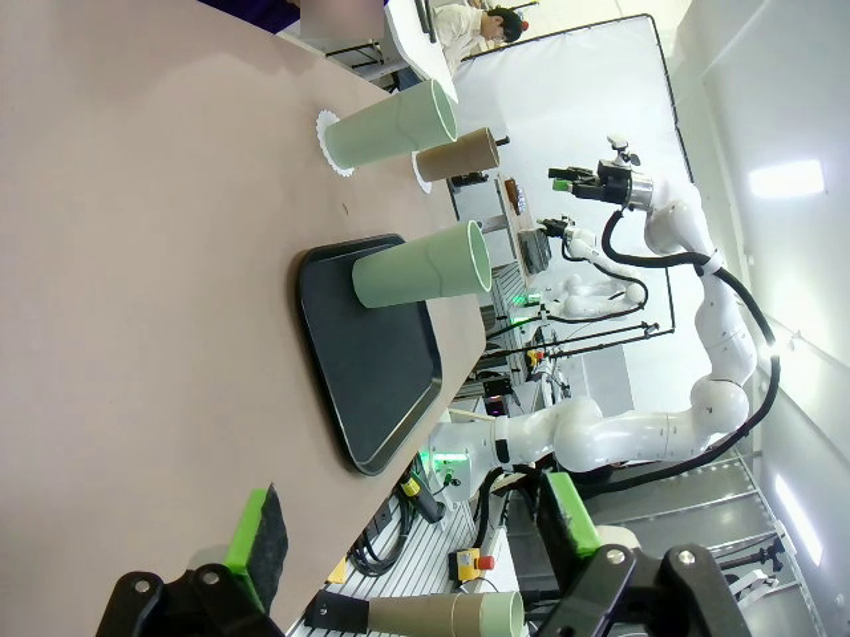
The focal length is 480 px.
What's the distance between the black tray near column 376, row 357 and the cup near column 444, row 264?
~157mm
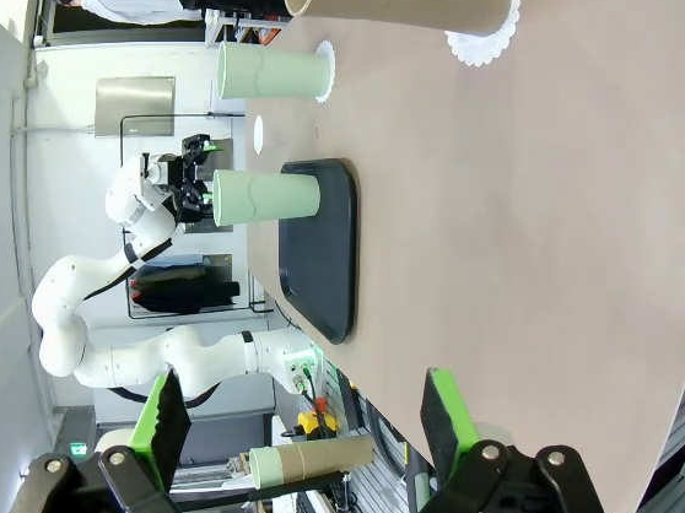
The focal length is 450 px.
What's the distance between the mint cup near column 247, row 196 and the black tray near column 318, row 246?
~141mm
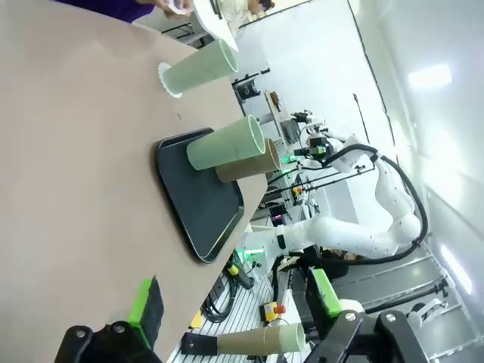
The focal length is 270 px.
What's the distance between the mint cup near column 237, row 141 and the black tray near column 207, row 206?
~167mm
